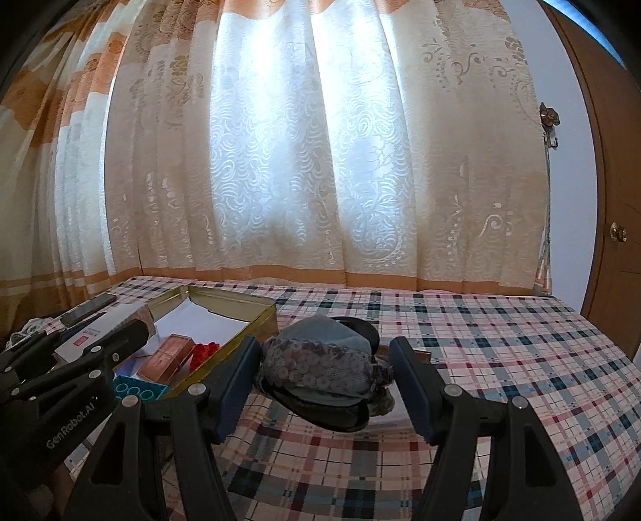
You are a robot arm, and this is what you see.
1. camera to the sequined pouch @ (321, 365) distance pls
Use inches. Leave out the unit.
3.4
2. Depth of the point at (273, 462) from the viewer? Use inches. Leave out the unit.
5.8
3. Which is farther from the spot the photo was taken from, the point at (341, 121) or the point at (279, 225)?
point at (279, 225)
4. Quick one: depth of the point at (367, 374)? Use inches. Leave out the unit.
3.4
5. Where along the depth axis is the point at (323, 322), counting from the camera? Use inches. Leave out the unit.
3.9
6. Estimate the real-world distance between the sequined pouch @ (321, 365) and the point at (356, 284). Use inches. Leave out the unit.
16.8
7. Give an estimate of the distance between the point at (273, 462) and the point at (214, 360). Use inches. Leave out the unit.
4.1
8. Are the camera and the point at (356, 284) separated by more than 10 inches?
yes
